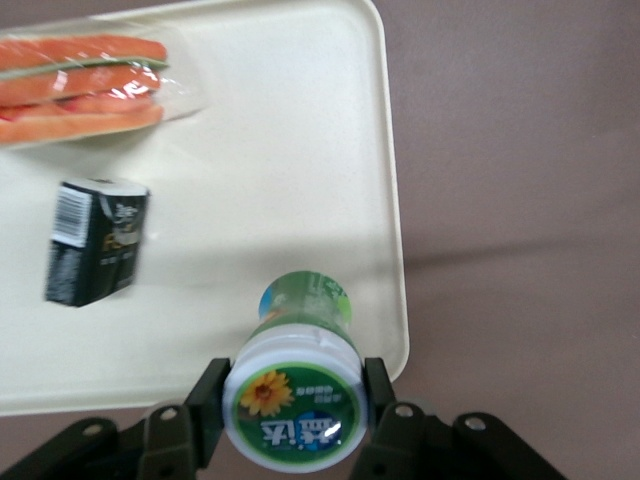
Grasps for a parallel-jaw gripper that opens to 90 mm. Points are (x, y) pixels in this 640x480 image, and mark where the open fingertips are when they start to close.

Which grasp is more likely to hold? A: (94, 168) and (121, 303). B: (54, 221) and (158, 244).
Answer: B

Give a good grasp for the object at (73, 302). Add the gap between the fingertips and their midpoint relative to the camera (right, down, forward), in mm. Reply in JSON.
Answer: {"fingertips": [[51, 204], [149, 300]], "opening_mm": 88, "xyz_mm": [-146, 8, 250]}

